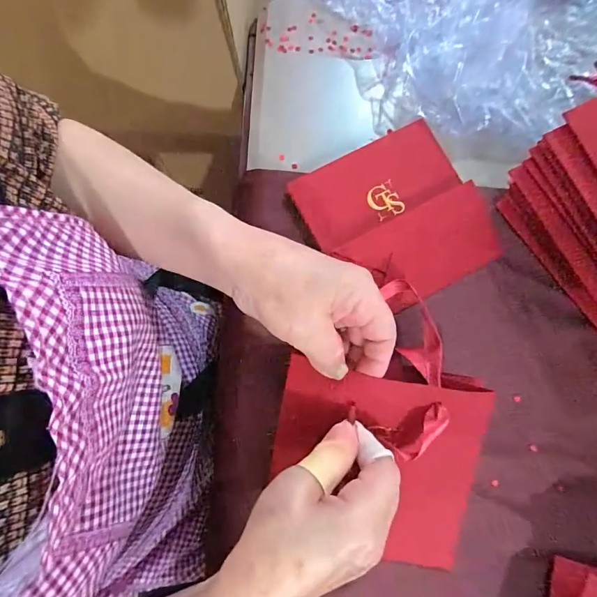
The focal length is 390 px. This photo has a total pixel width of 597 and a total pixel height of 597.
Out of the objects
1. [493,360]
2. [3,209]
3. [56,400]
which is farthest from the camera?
[493,360]

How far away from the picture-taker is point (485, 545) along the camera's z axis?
0.29 m

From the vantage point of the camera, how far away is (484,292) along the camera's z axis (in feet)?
1.09

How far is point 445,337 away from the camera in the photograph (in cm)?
32.4

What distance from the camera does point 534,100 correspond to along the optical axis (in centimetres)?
36.2

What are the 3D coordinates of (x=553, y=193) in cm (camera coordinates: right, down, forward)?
(19.8, -8.2, 30.5)

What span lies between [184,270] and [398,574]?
0.27m

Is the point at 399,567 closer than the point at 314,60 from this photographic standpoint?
Yes

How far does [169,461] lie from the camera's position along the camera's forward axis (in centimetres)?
35.7

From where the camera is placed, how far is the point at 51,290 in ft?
0.58

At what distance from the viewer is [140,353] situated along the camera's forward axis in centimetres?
25.8

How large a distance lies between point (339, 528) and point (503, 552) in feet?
0.55

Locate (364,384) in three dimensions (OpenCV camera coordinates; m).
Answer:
(0.044, 0.058, 0.264)

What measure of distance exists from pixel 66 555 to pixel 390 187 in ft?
1.09

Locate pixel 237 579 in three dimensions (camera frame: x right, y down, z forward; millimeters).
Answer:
(-32, 149, 207)

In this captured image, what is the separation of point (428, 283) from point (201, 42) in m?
0.34

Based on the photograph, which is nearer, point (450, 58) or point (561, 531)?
point (561, 531)

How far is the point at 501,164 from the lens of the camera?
0.36m

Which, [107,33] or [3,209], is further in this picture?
[107,33]

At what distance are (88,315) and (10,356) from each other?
0.118 feet

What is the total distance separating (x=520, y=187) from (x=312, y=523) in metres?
0.29

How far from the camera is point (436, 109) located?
0.35 m

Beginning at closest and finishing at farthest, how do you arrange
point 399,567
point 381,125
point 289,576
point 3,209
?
point 3,209
point 289,576
point 399,567
point 381,125
